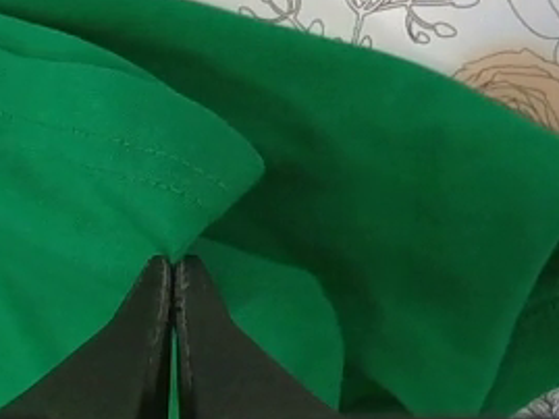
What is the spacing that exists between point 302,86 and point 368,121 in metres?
0.019

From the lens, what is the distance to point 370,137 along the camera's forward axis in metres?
0.202

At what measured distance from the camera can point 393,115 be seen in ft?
0.653

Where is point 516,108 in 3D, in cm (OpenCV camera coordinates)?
(5.5, -2.4, 19.8)

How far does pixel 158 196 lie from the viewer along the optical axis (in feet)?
0.542

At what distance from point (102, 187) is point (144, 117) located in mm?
19

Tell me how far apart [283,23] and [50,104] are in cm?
6.8

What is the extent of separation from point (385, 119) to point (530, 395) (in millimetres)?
73

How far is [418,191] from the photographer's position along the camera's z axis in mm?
199

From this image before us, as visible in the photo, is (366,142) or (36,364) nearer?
(366,142)

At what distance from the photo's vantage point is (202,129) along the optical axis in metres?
0.165

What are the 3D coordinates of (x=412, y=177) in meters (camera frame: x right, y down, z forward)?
(0.031, -0.008, 0.199)

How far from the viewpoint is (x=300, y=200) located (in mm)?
211

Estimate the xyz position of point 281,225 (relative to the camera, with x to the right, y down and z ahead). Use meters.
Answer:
(0.000, 0.004, 0.214)

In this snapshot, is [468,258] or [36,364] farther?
[36,364]

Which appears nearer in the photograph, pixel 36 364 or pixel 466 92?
pixel 466 92

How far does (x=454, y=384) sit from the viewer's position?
20.0 centimetres

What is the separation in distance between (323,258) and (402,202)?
0.025 m

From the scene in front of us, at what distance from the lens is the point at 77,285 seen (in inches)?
9.52

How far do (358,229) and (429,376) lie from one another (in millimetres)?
39

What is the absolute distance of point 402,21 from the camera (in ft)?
0.670
